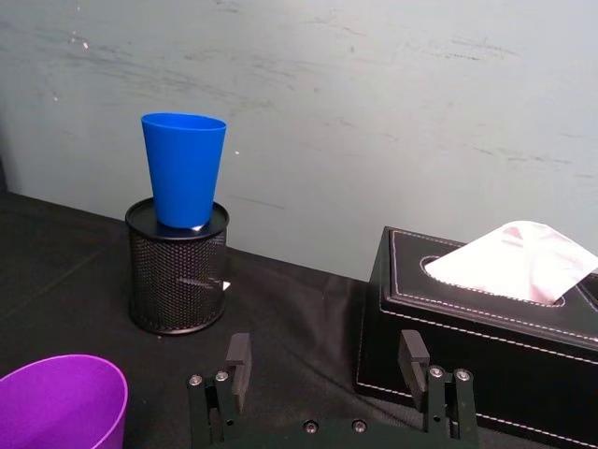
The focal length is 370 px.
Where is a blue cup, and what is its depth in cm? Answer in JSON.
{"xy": [184, 168], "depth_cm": 26.9}
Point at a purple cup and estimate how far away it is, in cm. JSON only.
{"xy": [61, 403], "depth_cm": 19.5}
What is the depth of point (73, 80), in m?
0.730
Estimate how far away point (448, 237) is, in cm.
66.5
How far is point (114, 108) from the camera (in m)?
0.732
